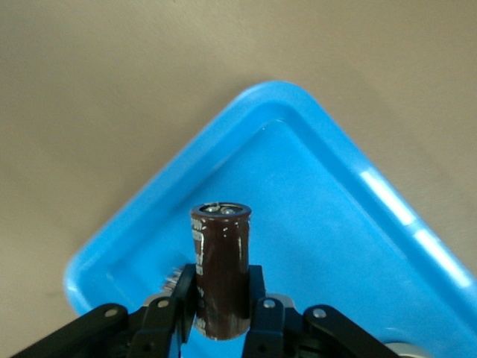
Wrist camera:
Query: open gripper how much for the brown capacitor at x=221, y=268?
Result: 2.4 centimetres
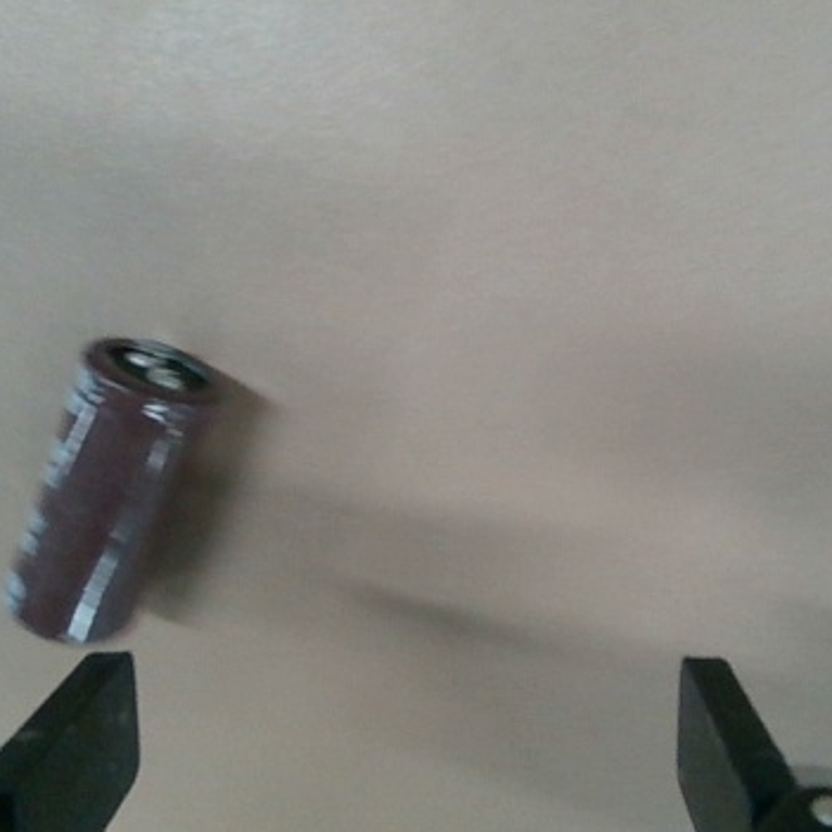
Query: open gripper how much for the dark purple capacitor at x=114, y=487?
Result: 2.4 centimetres
